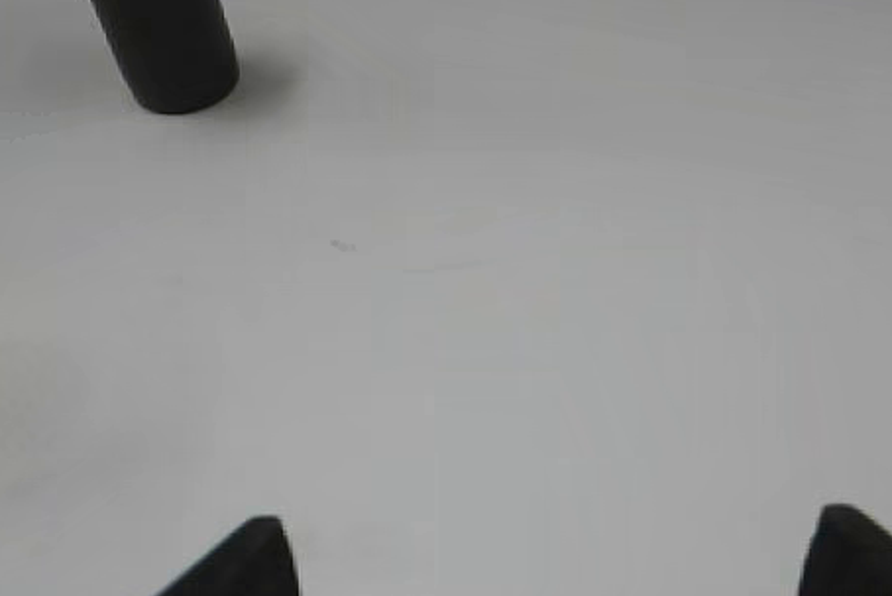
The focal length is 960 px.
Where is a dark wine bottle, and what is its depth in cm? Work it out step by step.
Position in the image: (158, 22)
Opposite edges: (107, 42), (220, 7)
Size in the image = sqrt((220 - 107)**2 + (42 - 7)**2) = 118 px
Physical size ~ 5.7 cm
Distance from the camera = focal length * physical size / size in the image = 960 * 5.7 / 118 = 46.4 cm
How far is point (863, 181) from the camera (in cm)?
47.0
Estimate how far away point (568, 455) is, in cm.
37.5
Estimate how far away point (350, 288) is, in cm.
43.0
